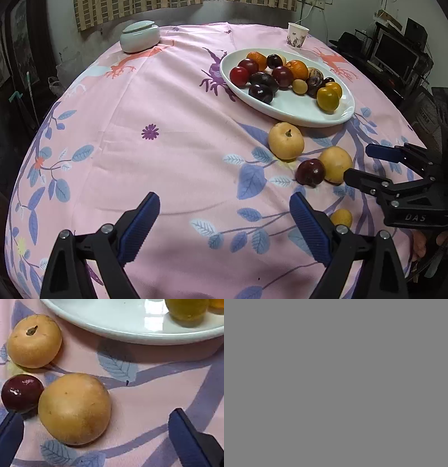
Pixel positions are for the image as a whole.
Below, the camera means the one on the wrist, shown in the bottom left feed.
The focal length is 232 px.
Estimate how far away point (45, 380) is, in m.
0.176
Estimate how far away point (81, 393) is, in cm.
13.2
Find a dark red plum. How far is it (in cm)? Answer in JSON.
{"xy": [21, 393], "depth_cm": 14.5}
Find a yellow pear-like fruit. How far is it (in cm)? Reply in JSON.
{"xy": [34, 341], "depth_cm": 17.0}
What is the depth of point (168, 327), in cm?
18.7
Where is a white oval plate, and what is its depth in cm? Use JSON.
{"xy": [137, 316], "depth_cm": 19.9}
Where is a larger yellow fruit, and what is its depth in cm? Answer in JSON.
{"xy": [74, 409], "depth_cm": 12.5}
